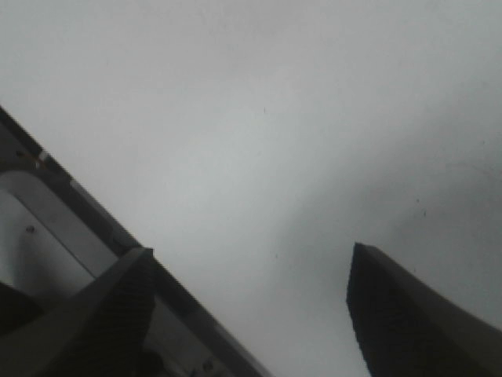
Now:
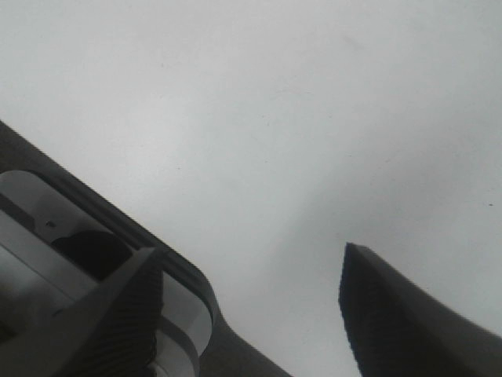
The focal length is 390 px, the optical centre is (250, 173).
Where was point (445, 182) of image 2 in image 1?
out of view
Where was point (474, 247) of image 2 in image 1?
out of view
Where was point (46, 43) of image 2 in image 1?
[113, 64]
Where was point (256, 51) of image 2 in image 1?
[421, 94]
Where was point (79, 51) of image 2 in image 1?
[154, 77]
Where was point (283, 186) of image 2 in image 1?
hidden
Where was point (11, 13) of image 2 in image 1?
[72, 19]
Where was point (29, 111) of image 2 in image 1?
[88, 155]
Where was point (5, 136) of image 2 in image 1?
[59, 183]
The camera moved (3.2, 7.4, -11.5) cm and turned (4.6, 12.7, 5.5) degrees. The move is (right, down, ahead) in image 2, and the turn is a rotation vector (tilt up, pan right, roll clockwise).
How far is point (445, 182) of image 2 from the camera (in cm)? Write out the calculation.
Match in image 1: out of view, so can't triangulate
Depth: about 32.5 cm
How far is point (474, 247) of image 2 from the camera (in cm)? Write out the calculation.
Match in image 1: out of view, so can't triangulate
Depth: about 32.4 cm
